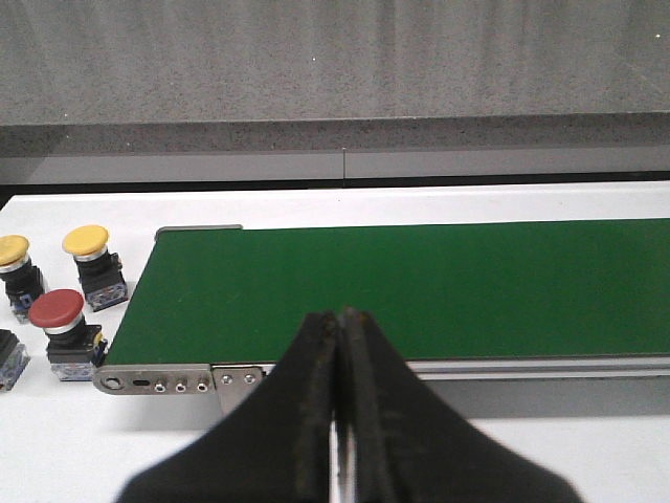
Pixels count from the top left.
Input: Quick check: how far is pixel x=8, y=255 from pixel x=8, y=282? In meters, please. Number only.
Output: 0.03
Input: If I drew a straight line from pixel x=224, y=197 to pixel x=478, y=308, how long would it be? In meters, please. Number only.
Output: 0.36
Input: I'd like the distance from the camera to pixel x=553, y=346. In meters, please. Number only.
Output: 0.36
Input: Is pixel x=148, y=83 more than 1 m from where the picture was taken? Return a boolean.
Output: false
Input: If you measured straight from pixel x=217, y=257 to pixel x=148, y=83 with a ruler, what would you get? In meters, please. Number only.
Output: 0.35
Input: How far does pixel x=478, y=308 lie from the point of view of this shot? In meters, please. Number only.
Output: 0.38
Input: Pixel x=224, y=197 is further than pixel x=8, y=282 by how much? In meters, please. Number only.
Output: 0.18
